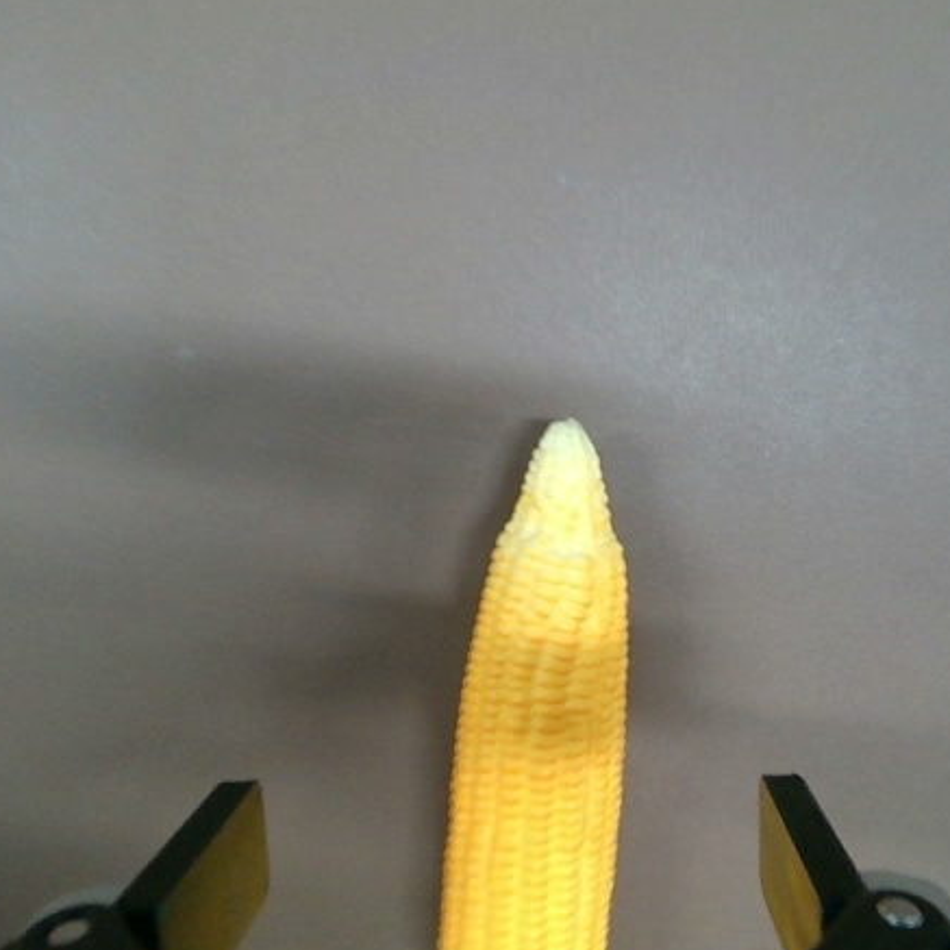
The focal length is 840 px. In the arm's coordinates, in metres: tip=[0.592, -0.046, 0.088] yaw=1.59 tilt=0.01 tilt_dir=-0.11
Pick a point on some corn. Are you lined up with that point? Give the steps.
Corn: at (538, 744)
Spot straight below the gripper: (524, 709)
Offset right in the picture ~ 0.003 m
Offset up in the picture ~ -0.009 m
Picture right, in the arm's axes = (cos(yaw), sin(yaw)) = (cos(1.59), sin(1.59)) = (-0.019, 1.000)
Picture up, in the arm's axes = (-sin(yaw), cos(yaw)) = (-1.000, -0.019)
Move = offset right * picture right + offset up * picture up = 0.003 * (-0.019, 1.000) + (-0.009) * (-1.000, -0.019) = (0.009, 0.003) m
Target = tip + move = (0.592, -0.046) + (0.009, 0.003) = (0.601, -0.043) m
Length of the move = sqrt(0.009**2 + 0.003**2) = 0.009 m
Lined up (within 0.02 m)? 0.009 < 0.02, so yes
